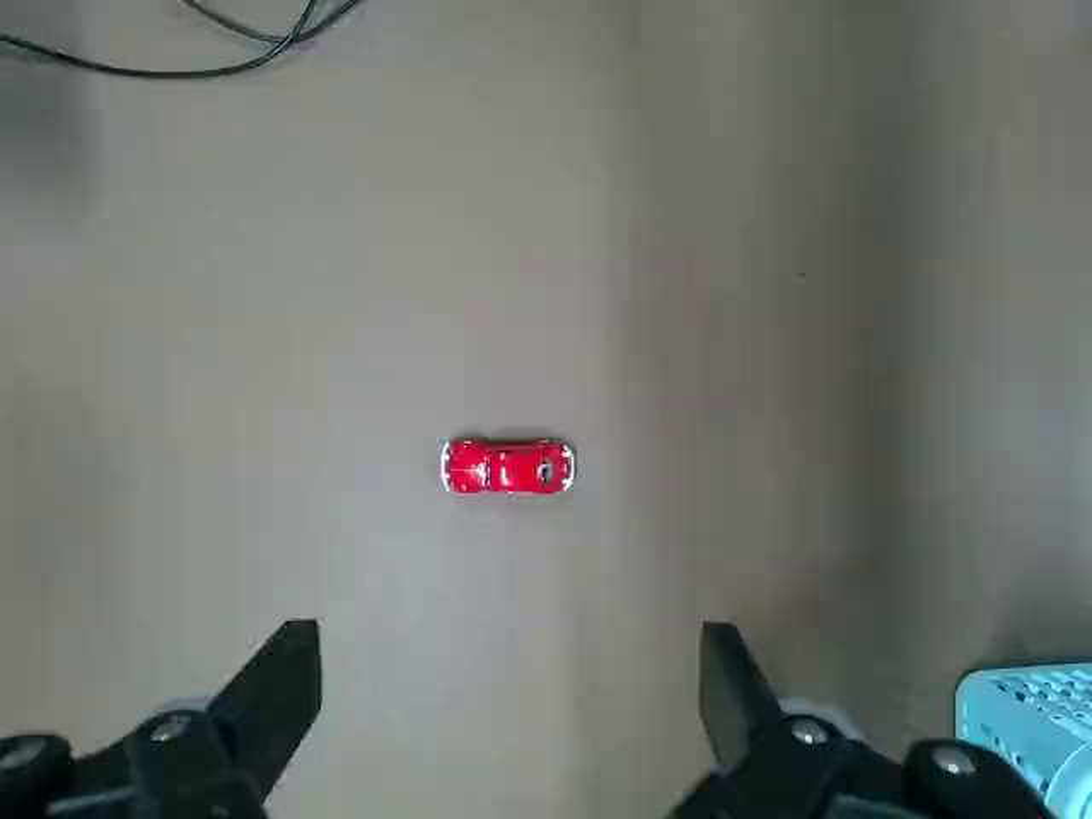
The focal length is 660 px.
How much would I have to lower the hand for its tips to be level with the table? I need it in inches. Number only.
17.6
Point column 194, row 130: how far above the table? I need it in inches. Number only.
0.0
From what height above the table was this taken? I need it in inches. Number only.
23.5
